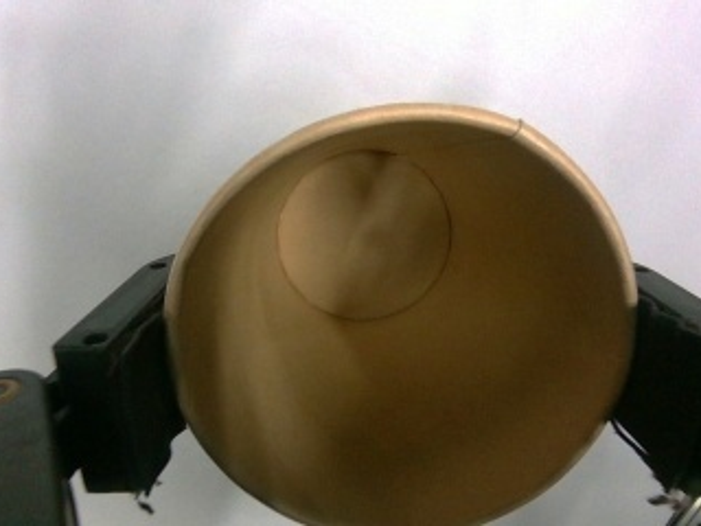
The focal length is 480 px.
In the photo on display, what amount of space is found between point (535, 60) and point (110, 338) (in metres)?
0.135

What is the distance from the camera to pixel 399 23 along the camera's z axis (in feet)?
0.442

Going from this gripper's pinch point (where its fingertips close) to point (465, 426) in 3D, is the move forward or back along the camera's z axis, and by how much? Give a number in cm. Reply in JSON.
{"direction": "back", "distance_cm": 2.3}

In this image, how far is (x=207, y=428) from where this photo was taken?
72mm

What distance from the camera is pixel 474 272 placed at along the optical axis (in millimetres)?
119

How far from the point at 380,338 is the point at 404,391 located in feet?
0.097

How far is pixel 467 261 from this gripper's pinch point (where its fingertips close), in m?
0.026

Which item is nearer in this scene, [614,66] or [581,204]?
[581,204]

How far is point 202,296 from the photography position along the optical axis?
78mm

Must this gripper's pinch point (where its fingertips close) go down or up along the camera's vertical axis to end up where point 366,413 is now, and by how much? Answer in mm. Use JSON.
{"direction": "down", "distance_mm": 24}

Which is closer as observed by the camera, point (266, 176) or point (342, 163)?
point (266, 176)

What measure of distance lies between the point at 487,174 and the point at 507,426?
4.6 centimetres

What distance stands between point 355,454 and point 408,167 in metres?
0.083

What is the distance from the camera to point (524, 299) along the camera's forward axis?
9.5 cm

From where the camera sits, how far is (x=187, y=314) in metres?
0.073

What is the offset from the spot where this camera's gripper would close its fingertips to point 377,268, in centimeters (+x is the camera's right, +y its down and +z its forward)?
(0.0, -0.6, 3.3)

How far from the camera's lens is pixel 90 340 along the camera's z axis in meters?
0.064

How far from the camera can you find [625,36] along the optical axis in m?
0.140

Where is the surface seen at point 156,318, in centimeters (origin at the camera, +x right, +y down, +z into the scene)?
(-2.9, 0.9, 7.2)

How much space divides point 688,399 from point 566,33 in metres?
0.115

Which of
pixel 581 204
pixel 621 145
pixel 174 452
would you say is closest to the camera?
pixel 581 204

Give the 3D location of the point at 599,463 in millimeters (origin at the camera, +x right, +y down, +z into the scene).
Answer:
(97, 78, 184)

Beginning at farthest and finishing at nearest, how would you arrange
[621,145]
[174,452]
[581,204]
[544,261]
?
[174,452] → [621,145] → [544,261] → [581,204]

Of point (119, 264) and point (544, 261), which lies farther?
point (119, 264)

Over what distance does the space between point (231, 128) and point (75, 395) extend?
0.096 meters

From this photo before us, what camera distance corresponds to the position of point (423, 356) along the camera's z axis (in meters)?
0.115

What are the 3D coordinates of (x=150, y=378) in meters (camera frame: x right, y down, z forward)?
(-0.029, 0.017, 0.069)
